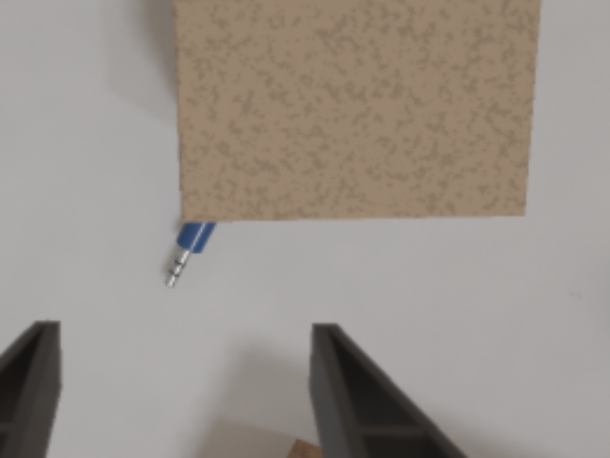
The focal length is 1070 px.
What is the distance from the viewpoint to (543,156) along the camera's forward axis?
1.019 ft

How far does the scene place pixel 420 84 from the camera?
0.228 meters

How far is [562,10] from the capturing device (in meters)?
0.296

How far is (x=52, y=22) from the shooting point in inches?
11.35

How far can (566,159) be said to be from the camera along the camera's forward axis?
12.25 inches

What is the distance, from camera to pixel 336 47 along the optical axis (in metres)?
0.224
